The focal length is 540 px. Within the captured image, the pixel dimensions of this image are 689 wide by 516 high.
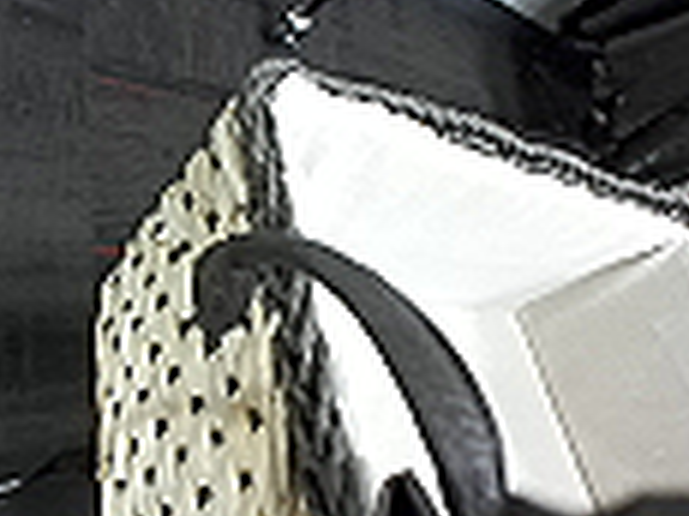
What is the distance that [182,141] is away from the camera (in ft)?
3.419

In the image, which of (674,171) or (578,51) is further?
(578,51)

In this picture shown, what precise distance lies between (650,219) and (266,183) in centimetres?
31.6

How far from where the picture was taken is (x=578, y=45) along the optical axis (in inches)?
85.49

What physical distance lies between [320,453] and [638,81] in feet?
5.256

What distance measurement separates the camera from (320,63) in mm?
1358

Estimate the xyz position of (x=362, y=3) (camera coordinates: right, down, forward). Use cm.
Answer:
(5.0, -72.6, 154.2)

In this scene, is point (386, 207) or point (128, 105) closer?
point (386, 207)

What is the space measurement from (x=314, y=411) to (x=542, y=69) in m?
2.229

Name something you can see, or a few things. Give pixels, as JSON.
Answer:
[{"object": "basket", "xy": [434, 303]}]

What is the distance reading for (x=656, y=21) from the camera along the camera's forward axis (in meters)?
1.484

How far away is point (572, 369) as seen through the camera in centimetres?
44.6

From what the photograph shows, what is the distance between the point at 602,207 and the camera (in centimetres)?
36.5

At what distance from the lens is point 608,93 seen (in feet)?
5.180

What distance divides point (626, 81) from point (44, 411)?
61.51 inches

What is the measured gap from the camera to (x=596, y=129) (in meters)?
2.054

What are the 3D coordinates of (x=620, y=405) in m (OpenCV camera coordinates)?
(0.212, 0.113, 0.417)

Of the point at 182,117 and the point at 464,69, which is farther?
the point at 464,69
